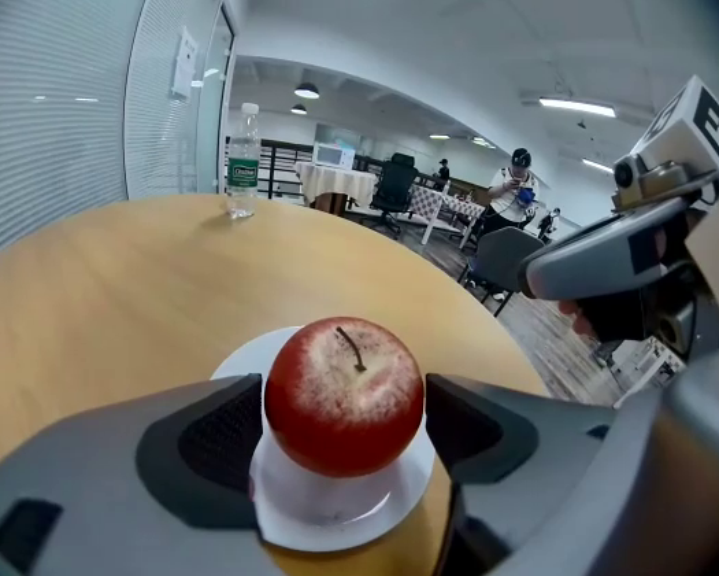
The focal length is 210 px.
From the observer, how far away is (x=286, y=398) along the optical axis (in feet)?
0.217

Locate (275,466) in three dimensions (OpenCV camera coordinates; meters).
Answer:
(-0.044, 0.099, 0.088)

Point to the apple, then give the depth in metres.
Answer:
(347, 395), 0.066 metres

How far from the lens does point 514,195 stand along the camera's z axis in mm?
1535

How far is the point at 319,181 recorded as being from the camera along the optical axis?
195.3cm

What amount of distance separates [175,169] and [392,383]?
1926 mm

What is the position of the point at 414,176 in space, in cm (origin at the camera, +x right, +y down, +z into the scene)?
(80.8, -160.6, 272.7)

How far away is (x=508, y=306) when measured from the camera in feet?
6.601

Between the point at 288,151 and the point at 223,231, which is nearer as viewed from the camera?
the point at 223,231

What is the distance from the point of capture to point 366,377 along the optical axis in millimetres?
72

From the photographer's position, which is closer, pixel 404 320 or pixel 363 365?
pixel 363 365

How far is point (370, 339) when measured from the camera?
0.086 m

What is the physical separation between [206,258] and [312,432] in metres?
0.280

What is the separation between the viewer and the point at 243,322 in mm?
176

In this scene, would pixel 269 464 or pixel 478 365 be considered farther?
pixel 478 365

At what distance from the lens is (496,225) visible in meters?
1.812

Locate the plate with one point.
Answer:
(317, 509)

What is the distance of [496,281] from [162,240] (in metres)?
1.591

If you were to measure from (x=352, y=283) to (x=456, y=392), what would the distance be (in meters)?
0.222
